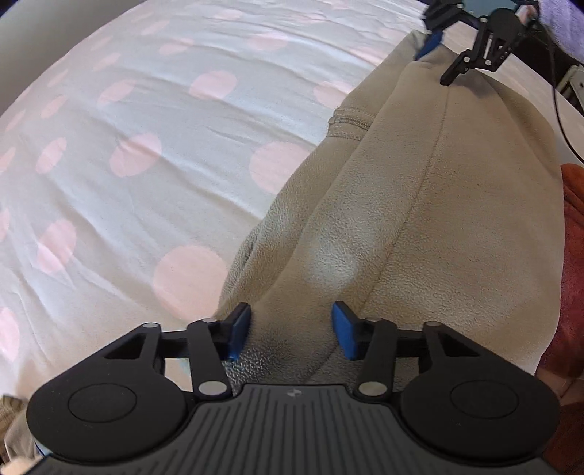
Prompt: Depth comparison between the spot at pixel 150,163 and the beige garment @ 420,219: which is farther?
Response: The spot at pixel 150,163.

Prompt: I'd like to know the distance between the beige garment @ 420,219 and the bed @ 146,128. Give it in cm.
Response: 32.3 centimeters.

Prompt: Could you estimate how far the spot at pixel 492,227 is from the camera? Give it in cm.
Response: 16.1 centimeters.

Prompt: Depth-wise, which is further back, the bed @ 146,128 or the spot at pixel 248,397?
Response: The bed @ 146,128.

